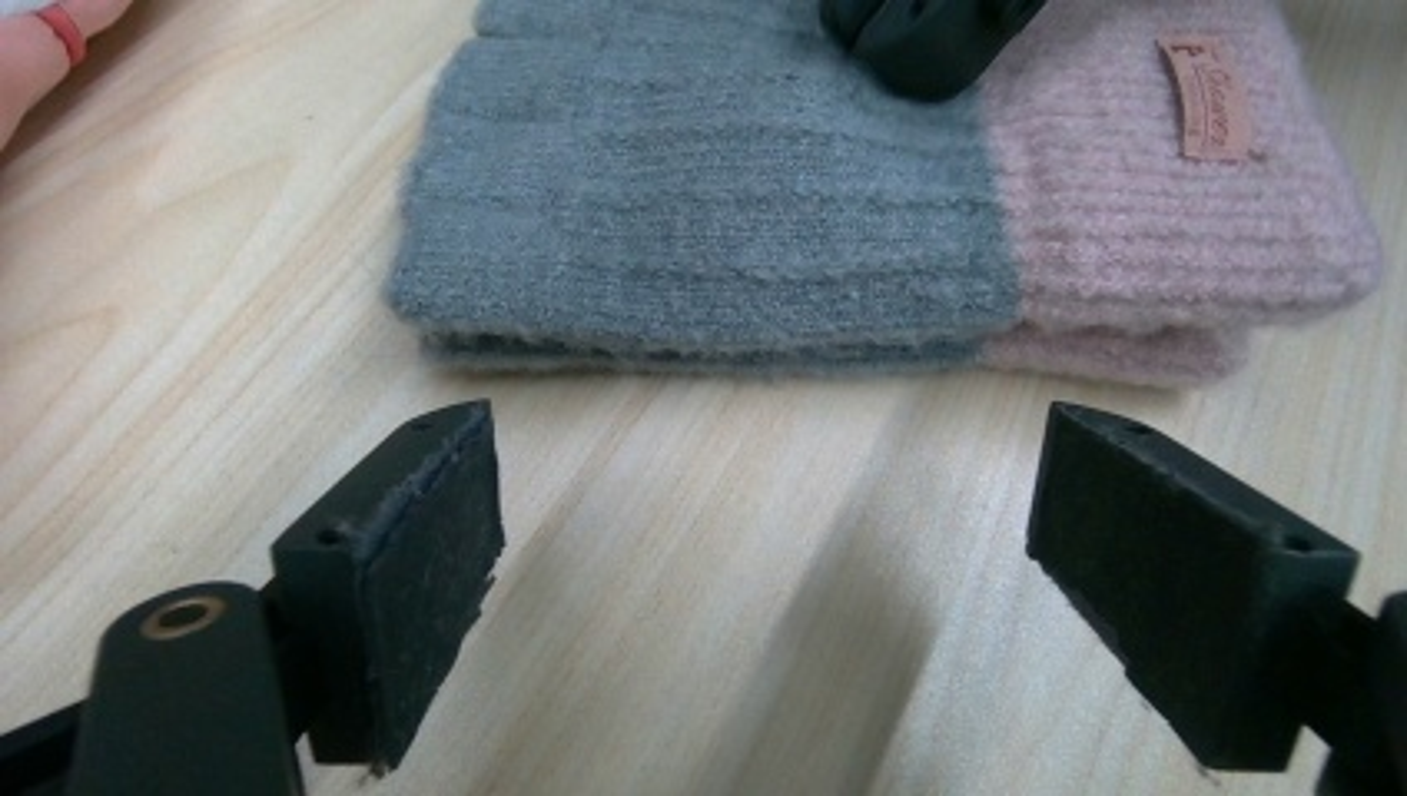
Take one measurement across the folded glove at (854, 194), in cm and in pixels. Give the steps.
Actual size ≈ 15.9 cm
Edge pixels: (406, 194), (1355, 194)
Apparent size = 1355 − 406 = 949 px
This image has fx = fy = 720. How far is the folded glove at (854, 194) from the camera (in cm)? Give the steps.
Depth = focal length × actual size ÷ apparent size = 720 × 15.9 ÷ 949 = 12.1 cm
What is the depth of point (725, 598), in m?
0.115
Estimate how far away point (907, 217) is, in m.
0.120
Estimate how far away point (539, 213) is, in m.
0.125
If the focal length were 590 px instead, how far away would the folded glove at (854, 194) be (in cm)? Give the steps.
Depth = focal length × actual size ÷ apparent size = 590 × 15.9 ÷ 949 = 9.9 cm
